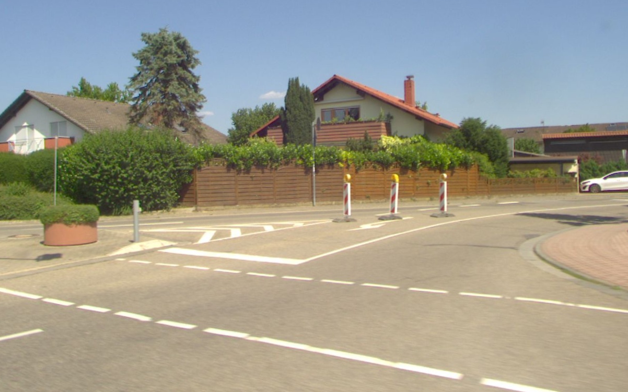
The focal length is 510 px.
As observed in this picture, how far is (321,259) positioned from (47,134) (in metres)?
29.5

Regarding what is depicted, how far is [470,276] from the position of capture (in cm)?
830

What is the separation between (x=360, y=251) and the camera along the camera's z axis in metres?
11.1

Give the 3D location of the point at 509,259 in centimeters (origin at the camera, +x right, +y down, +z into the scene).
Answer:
(369, 115, 1010)

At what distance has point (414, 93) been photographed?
3541 cm

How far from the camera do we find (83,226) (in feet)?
37.9

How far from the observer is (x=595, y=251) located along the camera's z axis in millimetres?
10813

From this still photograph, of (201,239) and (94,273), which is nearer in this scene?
(94,273)

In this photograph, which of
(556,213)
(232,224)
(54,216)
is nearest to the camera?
(54,216)

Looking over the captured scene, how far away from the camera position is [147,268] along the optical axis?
349 inches

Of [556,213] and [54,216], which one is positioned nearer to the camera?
[54,216]

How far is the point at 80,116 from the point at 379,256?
27.5 m

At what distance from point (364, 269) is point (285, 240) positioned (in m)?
4.19

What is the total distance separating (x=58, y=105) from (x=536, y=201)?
29.3 meters

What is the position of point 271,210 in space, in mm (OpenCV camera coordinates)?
(-1881, 592, 22200)

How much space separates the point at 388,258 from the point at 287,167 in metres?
13.6

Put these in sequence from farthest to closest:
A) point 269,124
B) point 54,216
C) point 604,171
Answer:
point 604,171 → point 269,124 → point 54,216

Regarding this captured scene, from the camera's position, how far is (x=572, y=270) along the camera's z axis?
893cm

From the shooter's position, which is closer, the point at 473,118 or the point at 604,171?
the point at 473,118

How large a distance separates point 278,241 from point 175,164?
31.3 feet

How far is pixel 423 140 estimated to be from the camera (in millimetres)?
30666

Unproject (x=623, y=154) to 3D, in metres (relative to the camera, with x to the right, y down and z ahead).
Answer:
(25.87, -3.42, 44.93)

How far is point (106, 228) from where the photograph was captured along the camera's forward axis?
15305mm
